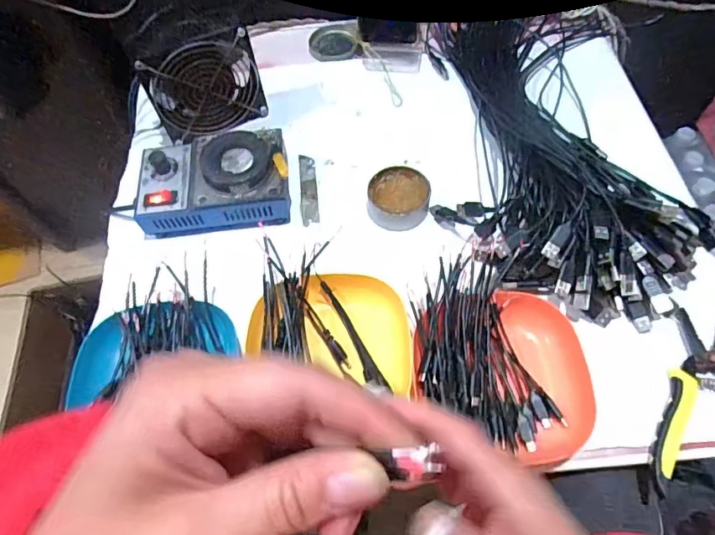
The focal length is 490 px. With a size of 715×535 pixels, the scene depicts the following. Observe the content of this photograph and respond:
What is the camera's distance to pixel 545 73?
58.8cm

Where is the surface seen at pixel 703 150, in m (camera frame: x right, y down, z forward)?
(0.608, -0.206, 0.858)

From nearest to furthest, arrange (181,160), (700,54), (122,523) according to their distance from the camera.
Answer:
(122,523) < (181,160) < (700,54)

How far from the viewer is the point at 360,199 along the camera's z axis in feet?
1.71

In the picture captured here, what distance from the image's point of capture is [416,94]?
23.18 inches

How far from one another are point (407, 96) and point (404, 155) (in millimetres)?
90

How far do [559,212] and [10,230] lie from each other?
3.703 feet

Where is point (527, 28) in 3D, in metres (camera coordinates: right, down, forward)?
(0.212, -0.298, 0.609)

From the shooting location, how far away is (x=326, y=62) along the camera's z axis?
2.071ft

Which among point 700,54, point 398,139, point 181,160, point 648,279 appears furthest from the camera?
point 700,54

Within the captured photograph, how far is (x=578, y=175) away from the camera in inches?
17.70

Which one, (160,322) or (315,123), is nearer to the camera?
(160,322)

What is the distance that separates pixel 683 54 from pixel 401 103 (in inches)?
23.76

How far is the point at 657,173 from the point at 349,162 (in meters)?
0.33

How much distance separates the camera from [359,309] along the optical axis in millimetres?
444

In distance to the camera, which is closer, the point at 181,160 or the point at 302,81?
the point at 181,160

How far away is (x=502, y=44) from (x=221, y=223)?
0.41m

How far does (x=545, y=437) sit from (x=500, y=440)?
0.117 feet

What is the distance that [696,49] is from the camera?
0.83 meters

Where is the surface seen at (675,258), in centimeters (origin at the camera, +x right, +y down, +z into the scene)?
(27.9, -0.8, 42.9)

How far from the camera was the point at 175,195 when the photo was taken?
483mm

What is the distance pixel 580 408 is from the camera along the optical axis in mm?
383
